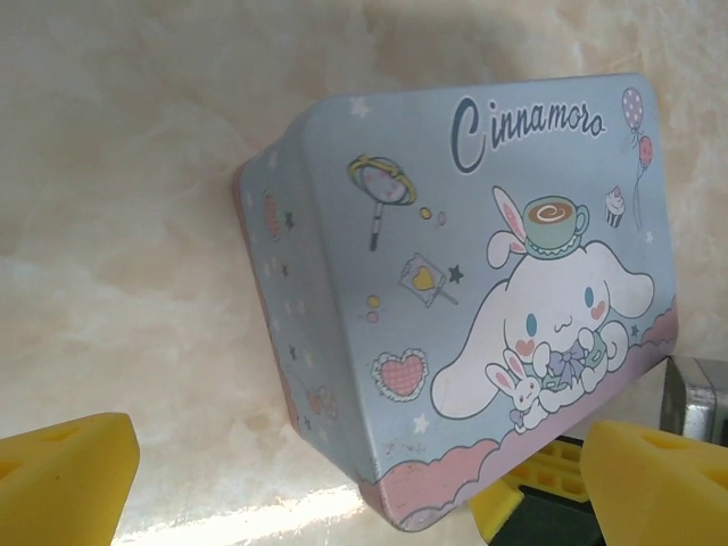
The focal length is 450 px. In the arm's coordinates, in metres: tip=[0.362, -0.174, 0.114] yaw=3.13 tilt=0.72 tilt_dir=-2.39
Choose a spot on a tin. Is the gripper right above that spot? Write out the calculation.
Tin: at (375, 341)
Going straight down, the gripper lands at: (226, 365)
Gap right in the picture ~ 0.020 m
Gap up in the picture ~ 0.016 m
Picture right, in the arm's axes = (cos(yaw), sin(yaw)) = (cos(3.13), sin(3.13)) = (-1.000, 0.012)
Picture up, in the arm's axes = (-sin(yaw), cos(yaw)) = (-0.012, -1.000)
Move = gap right * picture right + gap up * picture up = 0.020 * (-1.000, 0.012) + 0.016 * (-0.012, -1.000) = (-0.020, -0.016) m
Goal = tip + move = (0.362, -0.174) + (-0.020, -0.016) = (0.342, -0.190) m
Length of the move = sqrt((-0.020)**2 + (-0.016)**2) = 0.026 m
Lined up (within 0.02 m)? 0.026 >= 0.02, so no
